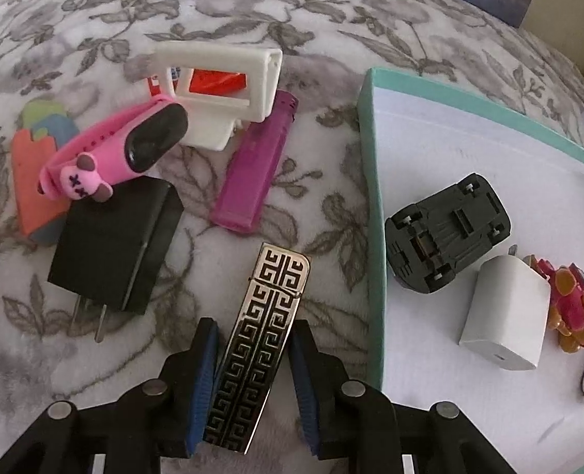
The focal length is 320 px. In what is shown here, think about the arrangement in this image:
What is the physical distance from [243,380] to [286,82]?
15.8cm

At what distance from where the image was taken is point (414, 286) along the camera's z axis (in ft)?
0.371

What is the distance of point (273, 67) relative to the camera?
0.133 metres

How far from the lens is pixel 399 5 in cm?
23.4

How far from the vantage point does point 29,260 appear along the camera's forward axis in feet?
0.382

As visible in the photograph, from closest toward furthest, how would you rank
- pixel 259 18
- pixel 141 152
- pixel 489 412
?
pixel 141 152, pixel 489 412, pixel 259 18

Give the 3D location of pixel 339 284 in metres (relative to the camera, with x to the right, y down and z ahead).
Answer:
(0.021, 0.020, 0.136)

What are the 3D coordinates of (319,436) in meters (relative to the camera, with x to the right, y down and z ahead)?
(0.008, 0.048, 0.066)

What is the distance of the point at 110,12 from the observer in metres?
0.187

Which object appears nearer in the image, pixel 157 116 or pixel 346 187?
pixel 157 116

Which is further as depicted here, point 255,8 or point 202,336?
point 255,8

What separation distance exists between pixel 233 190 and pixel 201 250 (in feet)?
0.095

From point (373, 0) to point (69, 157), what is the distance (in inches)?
11.15

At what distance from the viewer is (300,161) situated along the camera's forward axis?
0.154 meters

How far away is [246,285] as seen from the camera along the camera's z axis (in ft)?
0.425

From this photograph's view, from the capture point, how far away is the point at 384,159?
0.518 feet

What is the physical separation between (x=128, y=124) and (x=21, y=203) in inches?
2.80

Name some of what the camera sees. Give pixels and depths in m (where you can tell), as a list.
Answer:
- black toy car [445,233]: 0.121 m
- magenta lighter [255,170]: 0.140 m
- teal-rimmed tray [368,190]
- black plug adapter [120,248]: 0.101 m
- white charger [505,315]: 0.110 m
- pink watch [120,150]: 0.092 m
